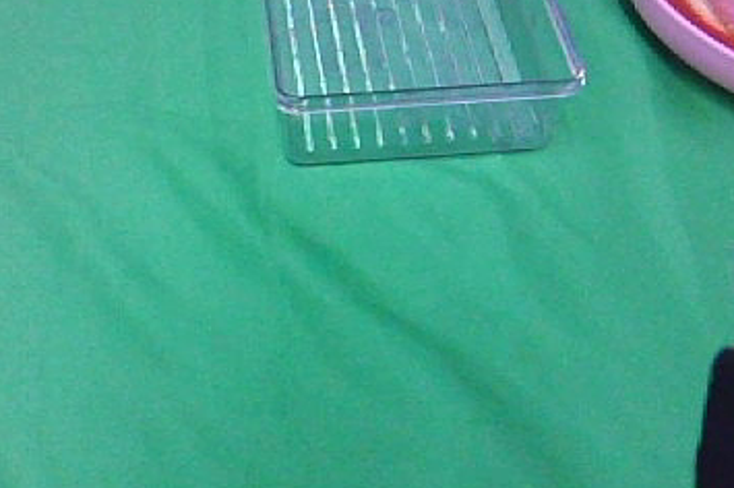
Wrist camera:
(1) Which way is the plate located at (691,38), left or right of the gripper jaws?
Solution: Confirmed: right.
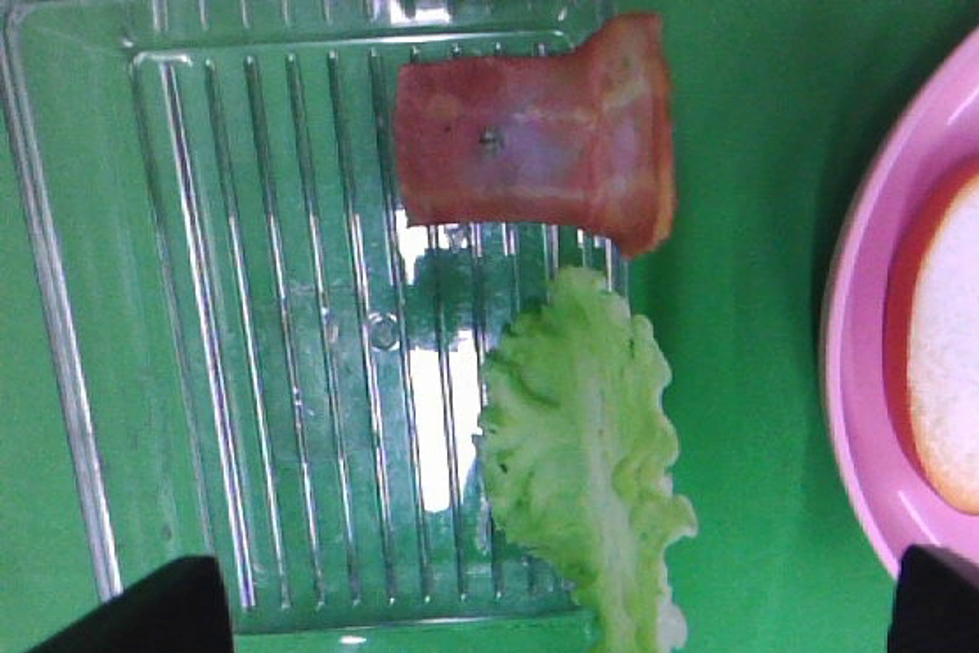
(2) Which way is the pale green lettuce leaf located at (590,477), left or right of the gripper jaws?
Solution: Confirmed: right.
